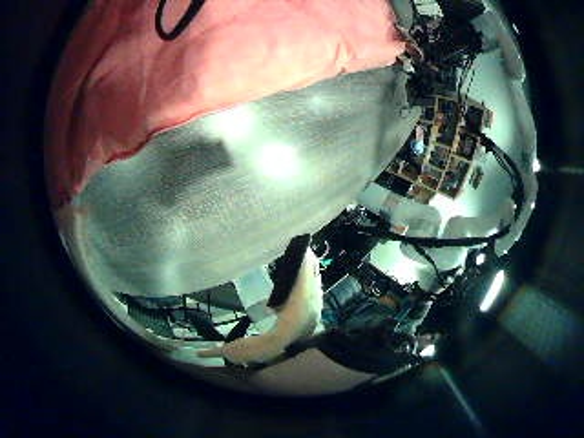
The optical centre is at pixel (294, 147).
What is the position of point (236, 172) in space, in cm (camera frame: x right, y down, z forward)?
(-5.5, 2.3, 12.4)

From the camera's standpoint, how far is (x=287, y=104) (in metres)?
0.133

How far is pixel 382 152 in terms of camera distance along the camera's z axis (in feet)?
1.020

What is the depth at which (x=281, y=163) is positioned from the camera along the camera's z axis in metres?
0.150

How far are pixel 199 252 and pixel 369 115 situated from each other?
33.0 centimetres

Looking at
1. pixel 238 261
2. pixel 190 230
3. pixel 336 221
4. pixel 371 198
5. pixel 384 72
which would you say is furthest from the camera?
pixel 336 221

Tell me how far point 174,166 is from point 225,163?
0.045 metres

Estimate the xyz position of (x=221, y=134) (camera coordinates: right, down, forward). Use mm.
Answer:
(-61, -11, 107)

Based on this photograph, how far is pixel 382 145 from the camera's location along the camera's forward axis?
0.298m

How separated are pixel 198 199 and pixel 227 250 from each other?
92 millimetres

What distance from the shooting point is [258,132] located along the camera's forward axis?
12.5cm

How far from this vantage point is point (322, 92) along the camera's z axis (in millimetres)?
152

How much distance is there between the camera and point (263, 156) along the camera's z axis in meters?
0.135

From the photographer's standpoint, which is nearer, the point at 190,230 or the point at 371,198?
the point at 190,230

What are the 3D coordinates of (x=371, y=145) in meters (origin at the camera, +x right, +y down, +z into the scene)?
(0.158, -0.005, 0.261)

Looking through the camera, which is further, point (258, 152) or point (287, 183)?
point (287, 183)

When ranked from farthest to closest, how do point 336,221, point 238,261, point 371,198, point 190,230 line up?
point 336,221
point 371,198
point 238,261
point 190,230

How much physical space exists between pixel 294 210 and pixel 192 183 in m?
0.136

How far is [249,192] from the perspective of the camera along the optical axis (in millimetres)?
137

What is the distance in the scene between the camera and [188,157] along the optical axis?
96 millimetres

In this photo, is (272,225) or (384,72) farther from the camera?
(384,72)

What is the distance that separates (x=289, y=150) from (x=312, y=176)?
2.30 inches

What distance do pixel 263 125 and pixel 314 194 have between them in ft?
0.432
